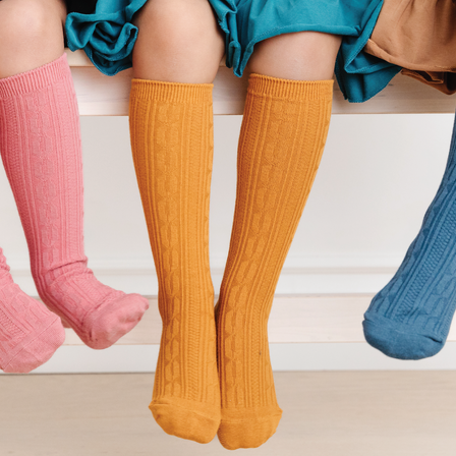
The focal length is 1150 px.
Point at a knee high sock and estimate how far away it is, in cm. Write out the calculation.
Pixel: (264, 243)
Endpoints: (233, 448), (288, 81)
Span in pixels = √((288 − 233)² + (448 − 81)²) = 371 px
True span ≈ 35.9 cm
Depth = focal length × true span ÷ span in pixels = 1150 × 35.9 ÷ 371 = 111.3 cm
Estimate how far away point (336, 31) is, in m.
1.102
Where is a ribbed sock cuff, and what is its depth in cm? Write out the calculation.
Pixel: (290, 89)
Endpoints: (248, 84), (332, 92)
Span in pixels = √((332 − 248)² + (92 − 84)²) = 84 px
True span ≈ 8.0 cm
Depth = focal length × true span ÷ span in pixels = 1150 × 8.0 ÷ 84 = 109.5 cm
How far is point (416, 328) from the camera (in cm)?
100.0
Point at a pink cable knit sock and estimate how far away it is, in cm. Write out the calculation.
Pixel: (56, 201)
Endpoints: (23, 72), (97, 347)
Span in pixels = √((97 − 23)² + (347 − 72)²) = 285 px
True span ≈ 27.6 cm
Depth = focal length × true span ÷ span in pixels = 1150 × 27.6 ÷ 285 = 111.4 cm
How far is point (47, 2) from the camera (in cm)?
111.8
